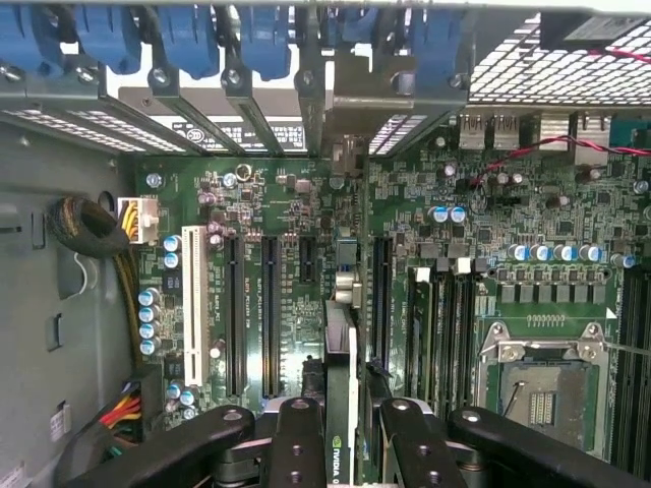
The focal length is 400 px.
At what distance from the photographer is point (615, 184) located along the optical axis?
22.2 centimetres

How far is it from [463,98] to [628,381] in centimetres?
21.7

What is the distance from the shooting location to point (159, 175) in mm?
218

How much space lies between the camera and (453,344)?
0.226 m

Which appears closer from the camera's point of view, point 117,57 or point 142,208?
point 117,57

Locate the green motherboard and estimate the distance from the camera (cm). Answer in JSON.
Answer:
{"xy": [276, 202], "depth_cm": 22.1}

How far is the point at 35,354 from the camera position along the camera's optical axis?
0.505 feet

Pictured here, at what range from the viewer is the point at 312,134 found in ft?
0.553

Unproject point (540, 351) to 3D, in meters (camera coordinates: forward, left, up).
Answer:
(0.228, -0.124, -0.059)

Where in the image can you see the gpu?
(341, 346)

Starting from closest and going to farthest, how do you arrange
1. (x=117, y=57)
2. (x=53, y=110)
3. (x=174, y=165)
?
(x=117, y=57), (x=53, y=110), (x=174, y=165)

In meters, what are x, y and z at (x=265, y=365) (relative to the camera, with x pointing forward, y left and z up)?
(0.226, 0.033, -0.066)

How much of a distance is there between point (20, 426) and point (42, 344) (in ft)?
0.098

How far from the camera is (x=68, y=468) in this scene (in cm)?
16.3

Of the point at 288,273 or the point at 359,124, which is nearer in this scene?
the point at 359,124

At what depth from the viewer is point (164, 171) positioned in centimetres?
21.8

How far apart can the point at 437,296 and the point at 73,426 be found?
189 millimetres

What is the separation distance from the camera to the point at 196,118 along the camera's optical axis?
13.9 cm

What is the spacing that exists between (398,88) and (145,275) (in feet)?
0.568
